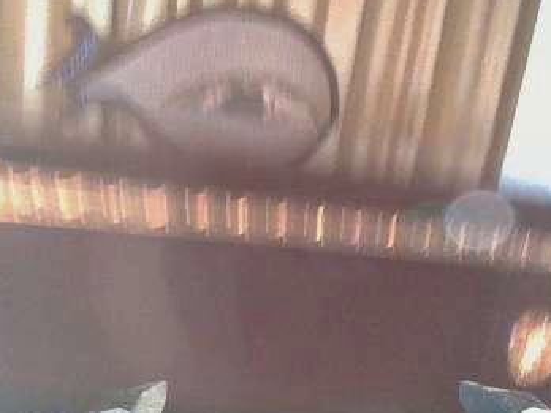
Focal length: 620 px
Question: Of the surface at <395, 108> and the surface at <504, 242>, which is a longer way from the camera?
Answer: surface at <395, 108>

Question: Depth to the surface at <129, 84>, please. In m, please. Leave out the unit.
Answer: 1.81

Question: The surface at <322, 103> closer than the surface at <507, 70>? (Y/N)
Answer: Y

Question: So how far is the surface at <507, 70> from the surface at <504, 242>, in m? Leave out the unit.
Answer: 2.49

Question: Camera distance of the surface at <490, 285>, in m? Leave out the unit.
Answer: 0.39

